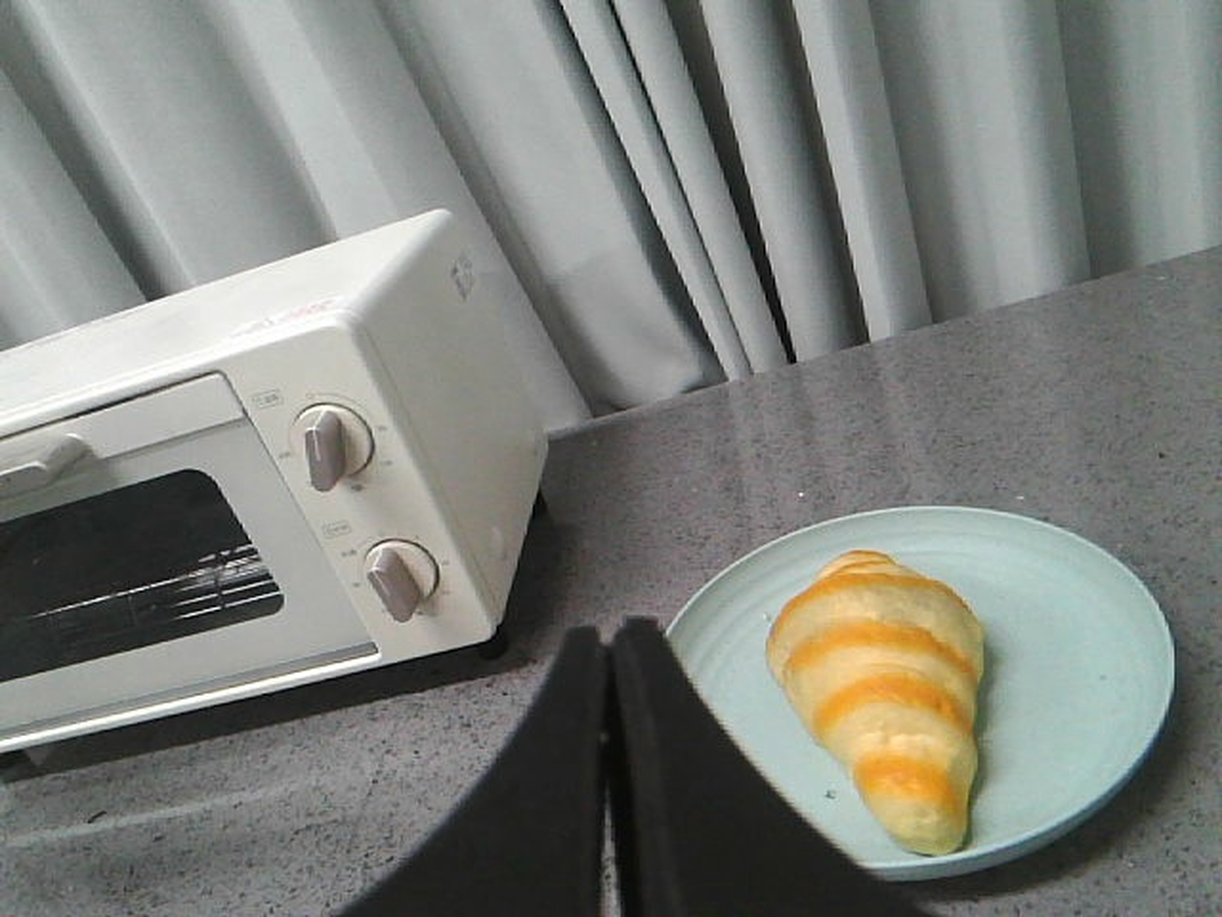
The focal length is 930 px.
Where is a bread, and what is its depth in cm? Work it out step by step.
Pixel: (875, 650)
Edge pixels: (818, 576), (972, 778)
Size in pixels = sqrt((972 - 818)^2 + (778 - 576)^2) = 254 px
True size: about 9.3 cm
Distance = focal length * true size / size in pixels = 930 * 9.3 / 254 = 34.1 cm
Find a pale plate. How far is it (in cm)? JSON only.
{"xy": [1075, 692], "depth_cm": 35.0}
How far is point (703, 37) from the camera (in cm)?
64.8
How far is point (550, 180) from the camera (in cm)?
70.0
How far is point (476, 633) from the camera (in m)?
0.462
